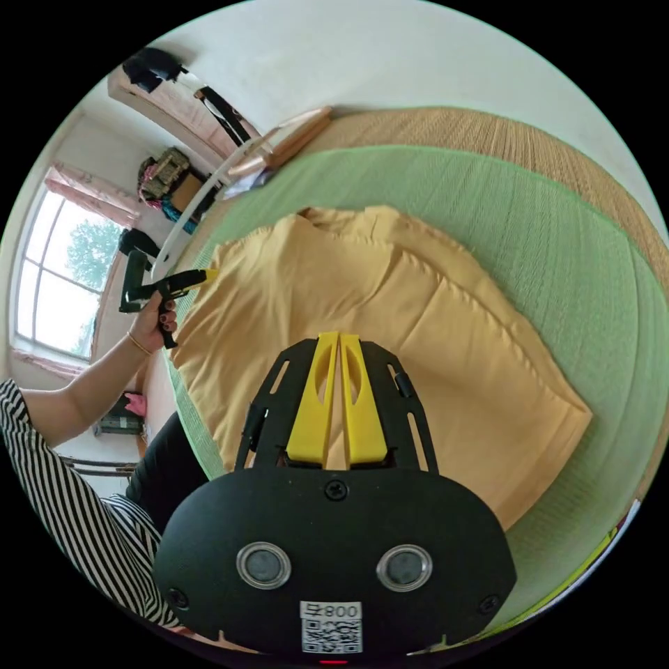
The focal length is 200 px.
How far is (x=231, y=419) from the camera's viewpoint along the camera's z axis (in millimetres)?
359

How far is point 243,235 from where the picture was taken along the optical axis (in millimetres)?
547

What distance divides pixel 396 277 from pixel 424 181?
0.839 feet

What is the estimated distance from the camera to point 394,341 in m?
0.25

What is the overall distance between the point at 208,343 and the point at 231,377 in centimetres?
14.6

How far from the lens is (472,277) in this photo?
215mm

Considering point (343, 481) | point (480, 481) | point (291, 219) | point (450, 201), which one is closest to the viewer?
point (343, 481)

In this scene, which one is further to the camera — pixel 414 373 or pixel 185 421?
pixel 185 421

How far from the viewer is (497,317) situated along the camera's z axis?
196 mm

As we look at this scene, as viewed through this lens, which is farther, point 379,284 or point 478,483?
point 379,284

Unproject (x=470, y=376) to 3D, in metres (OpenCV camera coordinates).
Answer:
(0.155, 0.041, 0.197)

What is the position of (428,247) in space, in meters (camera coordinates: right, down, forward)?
(0.126, -0.133, 0.240)

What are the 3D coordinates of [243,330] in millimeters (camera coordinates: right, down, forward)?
(-213, -24, 407)

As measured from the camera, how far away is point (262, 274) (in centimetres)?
41.2

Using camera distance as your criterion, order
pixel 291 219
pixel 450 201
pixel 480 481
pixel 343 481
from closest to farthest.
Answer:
pixel 343 481 → pixel 480 481 → pixel 450 201 → pixel 291 219

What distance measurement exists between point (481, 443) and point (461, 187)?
1.398 feet

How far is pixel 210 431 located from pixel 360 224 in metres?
0.54

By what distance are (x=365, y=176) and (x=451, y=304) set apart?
38.2cm

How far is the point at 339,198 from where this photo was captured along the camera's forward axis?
0.38 meters

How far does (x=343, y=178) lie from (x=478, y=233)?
0.36 meters

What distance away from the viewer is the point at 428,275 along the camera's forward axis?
0.24 metres

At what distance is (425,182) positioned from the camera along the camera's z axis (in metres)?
0.29

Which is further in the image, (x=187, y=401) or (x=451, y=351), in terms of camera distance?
(x=187, y=401)
